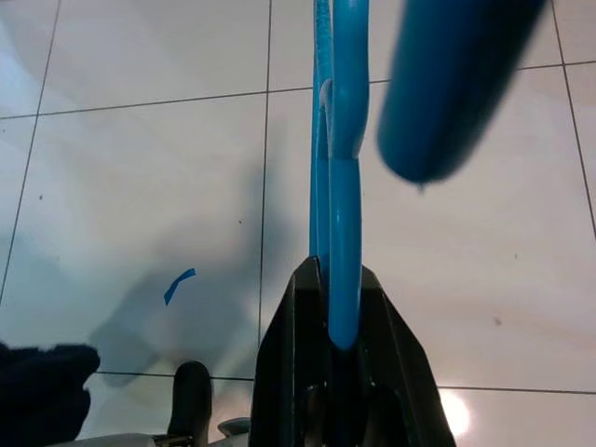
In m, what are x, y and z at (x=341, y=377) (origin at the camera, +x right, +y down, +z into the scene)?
(0.008, 0.028, 0.068)

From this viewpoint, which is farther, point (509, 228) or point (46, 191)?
point (46, 191)

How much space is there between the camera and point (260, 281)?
2.410 ft

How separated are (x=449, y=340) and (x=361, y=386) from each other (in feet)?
2.150

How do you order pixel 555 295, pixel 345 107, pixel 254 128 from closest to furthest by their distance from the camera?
pixel 345 107 → pixel 555 295 → pixel 254 128

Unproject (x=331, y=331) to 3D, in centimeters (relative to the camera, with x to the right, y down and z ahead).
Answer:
(0.7, 2.1, 7.1)

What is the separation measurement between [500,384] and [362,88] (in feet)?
2.324

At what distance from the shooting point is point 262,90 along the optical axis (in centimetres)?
84.7

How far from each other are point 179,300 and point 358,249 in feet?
2.456

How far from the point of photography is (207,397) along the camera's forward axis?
68.4 centimetres

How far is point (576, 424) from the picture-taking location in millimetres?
589

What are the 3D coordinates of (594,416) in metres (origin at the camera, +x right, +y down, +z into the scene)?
(0.464, 0.307, 0.587)

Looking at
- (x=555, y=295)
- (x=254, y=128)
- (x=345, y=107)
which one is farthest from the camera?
(x=254, y=128)

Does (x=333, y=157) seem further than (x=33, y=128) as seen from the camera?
No

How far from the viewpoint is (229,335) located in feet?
2.351

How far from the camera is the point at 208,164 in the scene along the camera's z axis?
0.826 meters

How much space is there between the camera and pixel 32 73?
0.970 metres

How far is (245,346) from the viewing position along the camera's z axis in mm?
707

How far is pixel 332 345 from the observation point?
0.229ft

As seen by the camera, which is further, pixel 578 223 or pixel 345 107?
pixel 578 223

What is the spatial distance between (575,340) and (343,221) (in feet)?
2.401

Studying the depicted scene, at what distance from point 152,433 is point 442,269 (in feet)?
2.020
